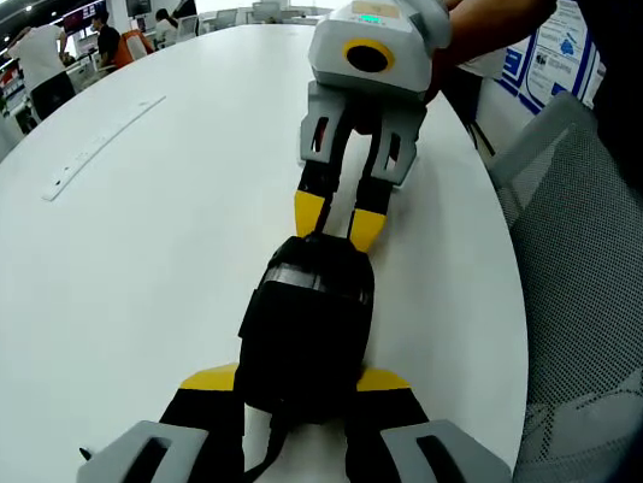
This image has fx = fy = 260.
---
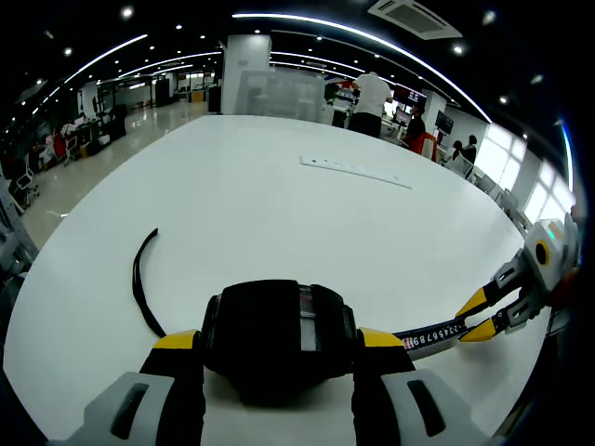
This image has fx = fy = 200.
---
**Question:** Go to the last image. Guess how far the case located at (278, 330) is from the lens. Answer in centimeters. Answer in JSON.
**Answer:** {"answer_cm": 6.8}

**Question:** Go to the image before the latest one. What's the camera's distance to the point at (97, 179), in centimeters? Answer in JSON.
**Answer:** {"answer_cm": 24.0}

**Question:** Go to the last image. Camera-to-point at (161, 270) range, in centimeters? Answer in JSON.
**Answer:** {"answer_cm": 17.1}

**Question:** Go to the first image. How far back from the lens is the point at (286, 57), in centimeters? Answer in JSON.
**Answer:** {"answer_cm": 57.4}

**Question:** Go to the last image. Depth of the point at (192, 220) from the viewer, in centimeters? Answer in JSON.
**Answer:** {"answer_cm": 23.0}

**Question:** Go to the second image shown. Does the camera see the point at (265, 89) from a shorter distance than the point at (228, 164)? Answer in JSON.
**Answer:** {"answer": false}

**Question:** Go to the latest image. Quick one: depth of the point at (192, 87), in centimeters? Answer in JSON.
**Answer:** {"answer_cm": 412.3}

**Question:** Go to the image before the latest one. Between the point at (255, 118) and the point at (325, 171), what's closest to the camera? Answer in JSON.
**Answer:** {"answer": "point at (325, 171)"}

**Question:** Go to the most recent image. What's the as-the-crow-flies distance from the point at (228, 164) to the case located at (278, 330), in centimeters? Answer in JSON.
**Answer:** {"answer_cm": 35.5}

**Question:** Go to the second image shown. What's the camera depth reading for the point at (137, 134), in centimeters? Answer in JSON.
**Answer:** {"answer_cm": 278.8}

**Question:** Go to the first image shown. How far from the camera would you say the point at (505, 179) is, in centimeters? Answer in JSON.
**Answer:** {"answer_cm": 31.8}

